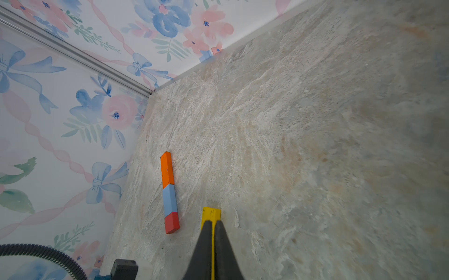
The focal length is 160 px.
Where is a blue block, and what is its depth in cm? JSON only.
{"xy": [169, 195], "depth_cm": 34.8}
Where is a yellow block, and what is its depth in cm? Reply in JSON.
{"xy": [211, 213], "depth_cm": 25.4}
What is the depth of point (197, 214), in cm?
29.5
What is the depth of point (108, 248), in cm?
52.6
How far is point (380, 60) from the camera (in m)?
0.17
